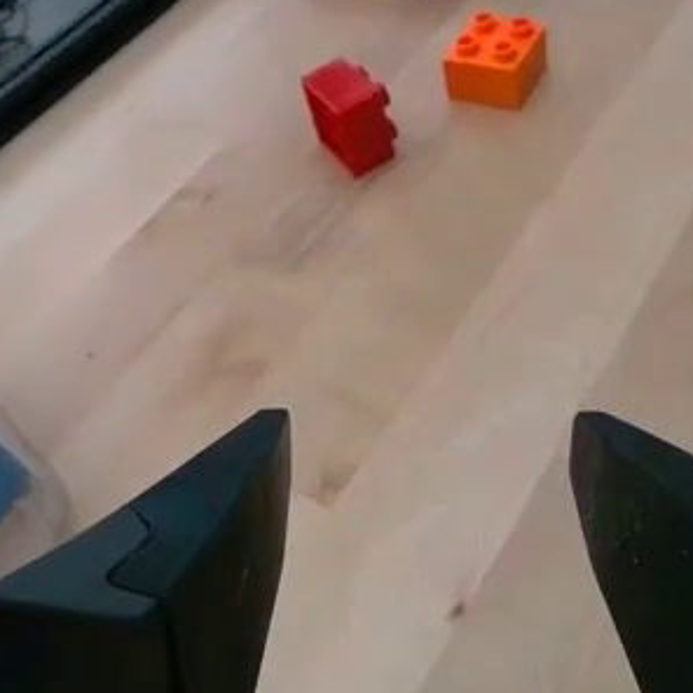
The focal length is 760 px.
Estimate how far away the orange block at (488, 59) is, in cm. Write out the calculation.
Physical span ~ 4.1 cm
Endpoints: (443, 54), (543, 66)
Span in pixels = sqrt((543 - 443)**2 + (66 - 54)**2) = 101 px
Depth = focal length * physical span / span in pixels = 760 * 4.1 / 101 = 30.9 cm
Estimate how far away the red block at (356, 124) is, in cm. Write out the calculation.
Physical span ~ 4.6 cm
Endpoints: (334, 59), (372, 172)
Span in pixels = sqrt((372 - 334)**2 + (172 - 59)**2) = 119 px
Depth = focal length * physical span / span in pixels = 760 * 4.6 / 119 = 29.4 cm
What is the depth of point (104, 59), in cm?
39.6
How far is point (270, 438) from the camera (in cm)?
9.5
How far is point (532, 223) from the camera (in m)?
0.27
